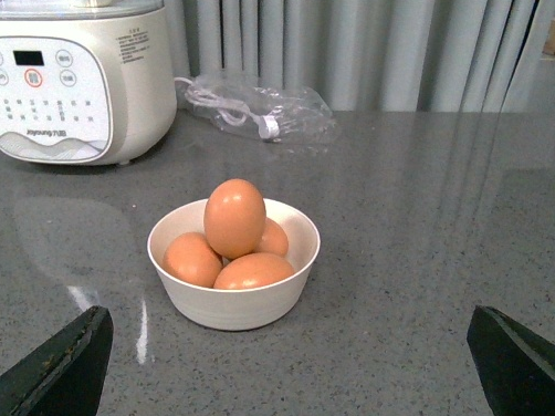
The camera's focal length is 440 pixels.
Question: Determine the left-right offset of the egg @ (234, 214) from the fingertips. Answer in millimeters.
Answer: Just about 16 millimeters left.

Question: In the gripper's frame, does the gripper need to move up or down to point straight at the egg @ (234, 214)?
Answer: The gripper should go down.

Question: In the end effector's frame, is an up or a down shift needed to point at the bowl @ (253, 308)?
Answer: Shift down.

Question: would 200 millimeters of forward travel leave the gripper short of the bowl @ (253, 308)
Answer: Nope.

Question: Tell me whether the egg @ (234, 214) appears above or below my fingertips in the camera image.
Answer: In the camera image, the egg @ (234, 214) is above the fingertips.

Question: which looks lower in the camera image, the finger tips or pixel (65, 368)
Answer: In the camera image, pixel (65, 368) appears lower than the finger tips.

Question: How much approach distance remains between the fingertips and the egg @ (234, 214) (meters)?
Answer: 0.174 meters ahead.

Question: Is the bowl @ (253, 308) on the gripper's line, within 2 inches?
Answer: Nope.

